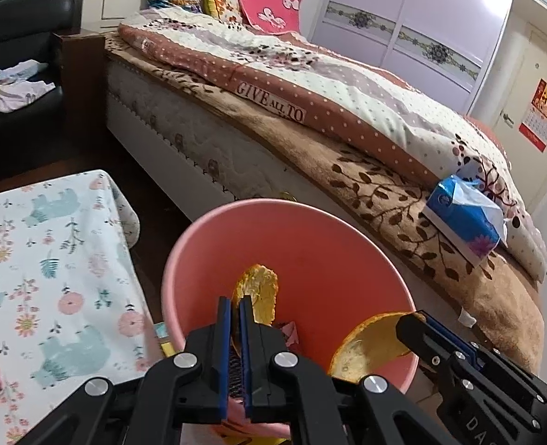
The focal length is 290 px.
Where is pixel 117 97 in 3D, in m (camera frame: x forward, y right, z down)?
(0.908, -0.581, -0.491)

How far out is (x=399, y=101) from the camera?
0.55 m

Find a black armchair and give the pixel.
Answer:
(5, 71)

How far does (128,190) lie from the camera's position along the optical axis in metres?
0.96

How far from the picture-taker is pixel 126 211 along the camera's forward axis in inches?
15.01

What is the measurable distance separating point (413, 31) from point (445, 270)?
8.367 feet

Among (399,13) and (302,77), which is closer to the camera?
(302,77)

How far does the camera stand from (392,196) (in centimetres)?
44.3

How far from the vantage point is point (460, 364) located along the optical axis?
99 mm

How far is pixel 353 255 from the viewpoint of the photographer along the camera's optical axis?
298mm

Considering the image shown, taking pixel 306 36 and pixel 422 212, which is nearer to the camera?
pixel 422 212

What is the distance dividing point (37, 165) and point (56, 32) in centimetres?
71.6

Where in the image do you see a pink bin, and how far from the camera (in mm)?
(312,243), 309 mm

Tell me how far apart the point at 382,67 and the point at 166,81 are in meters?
2.35

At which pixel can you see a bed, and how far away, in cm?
(284,104), 53.8 cm

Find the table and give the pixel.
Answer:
(5, 253)

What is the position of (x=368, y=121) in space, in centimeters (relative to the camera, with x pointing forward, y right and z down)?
(47.5, 17.4, -18.0)

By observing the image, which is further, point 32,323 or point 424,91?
point 424,91

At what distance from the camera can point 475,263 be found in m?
0.37

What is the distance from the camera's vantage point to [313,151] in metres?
0.49

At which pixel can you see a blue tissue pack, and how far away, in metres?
(463, 220), 0.366 metres

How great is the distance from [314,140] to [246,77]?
0.753 feet
